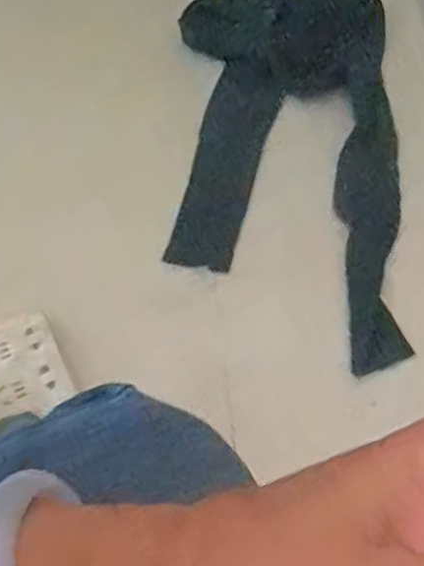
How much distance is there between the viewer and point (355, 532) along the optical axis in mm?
159

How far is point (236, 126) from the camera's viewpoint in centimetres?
84.9

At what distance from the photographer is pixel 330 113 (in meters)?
0.846

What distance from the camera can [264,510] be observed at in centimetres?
17.1

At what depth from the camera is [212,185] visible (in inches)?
31.98

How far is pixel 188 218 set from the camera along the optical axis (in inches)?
30.39

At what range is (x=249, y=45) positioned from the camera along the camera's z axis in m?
0.872

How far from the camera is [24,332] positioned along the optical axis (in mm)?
701

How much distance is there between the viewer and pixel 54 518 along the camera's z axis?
8.06 inches
